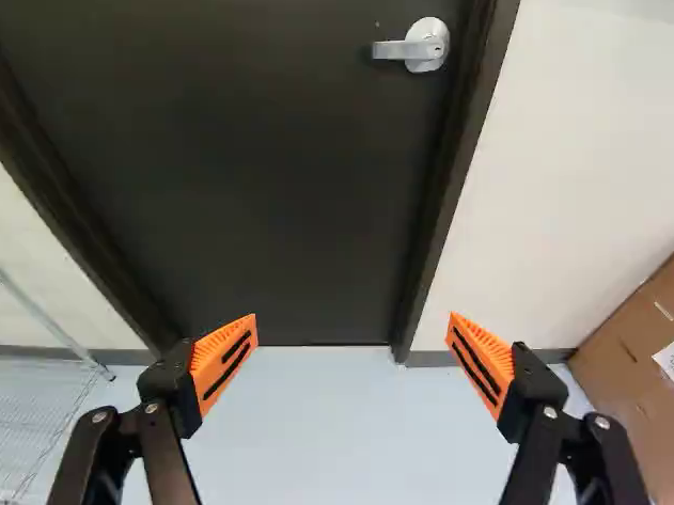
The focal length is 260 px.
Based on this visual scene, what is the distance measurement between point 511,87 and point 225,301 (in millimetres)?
1006

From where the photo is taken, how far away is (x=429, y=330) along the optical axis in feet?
2.99

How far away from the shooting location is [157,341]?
0.98 metres

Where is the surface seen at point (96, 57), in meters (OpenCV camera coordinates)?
(-0.475, -0.386, 0.515)

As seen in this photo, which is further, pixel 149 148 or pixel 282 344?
pixel 282 344

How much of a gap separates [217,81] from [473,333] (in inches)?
25.43

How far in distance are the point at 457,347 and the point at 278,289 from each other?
807mm

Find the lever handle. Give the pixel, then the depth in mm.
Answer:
(413,46), 456 mm

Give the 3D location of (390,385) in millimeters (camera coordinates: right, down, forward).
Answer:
(213, 534, 984)

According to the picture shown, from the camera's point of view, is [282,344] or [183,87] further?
[282,344]

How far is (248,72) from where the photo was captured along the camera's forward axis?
1.714 ft

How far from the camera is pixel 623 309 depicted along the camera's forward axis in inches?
32.27

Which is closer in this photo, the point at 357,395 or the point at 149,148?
the point at 149,148

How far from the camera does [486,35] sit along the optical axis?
16.20 inches

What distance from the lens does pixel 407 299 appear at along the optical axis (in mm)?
861

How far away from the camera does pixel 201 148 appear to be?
633mm

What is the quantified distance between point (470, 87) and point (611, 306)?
940 millimetres

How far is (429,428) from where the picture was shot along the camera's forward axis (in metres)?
0.86
